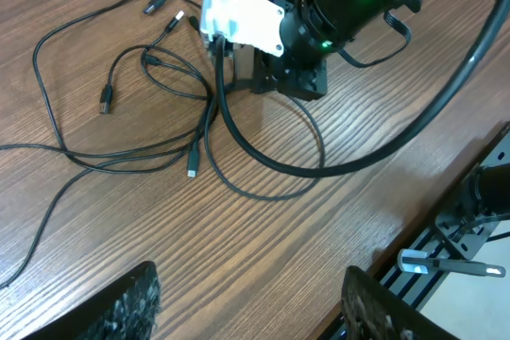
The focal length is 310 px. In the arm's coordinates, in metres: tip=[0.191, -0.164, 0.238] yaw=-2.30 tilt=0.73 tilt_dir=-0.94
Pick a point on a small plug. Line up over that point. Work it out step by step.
Small plug: pixel (108, 91)
Going straight down, the gripper lands at: (210, 257)
Error right in the picture ≈ -0.124 m
Error up in the picture ≈ 0.181 m
Picture right, in the arm's axes = (cos(yaw), sin(yaw)) = (cos(-2.30), sin(-2.30)) = (-0.666, -0.746)
Picture up, in the arm's axes = (-sin(yaw), cos(yaw)) = (0.746, -0.666)
Move = error right * picture right + error up * picture up = -0.124 * (-0.666, -0.746) + 0.181 * (0.746, -0.666) = (0.218, -0.028) m
Target = tip + move = (0.191, -0.164) + (0.218, -0.028) = (0.409, -0.192) m
Length of the move = sqrt(0.218^2 + (-0.028)^2) = 0.220 m
Already lined up (within 0.02 m)? 0.220 >= 0.02, so no
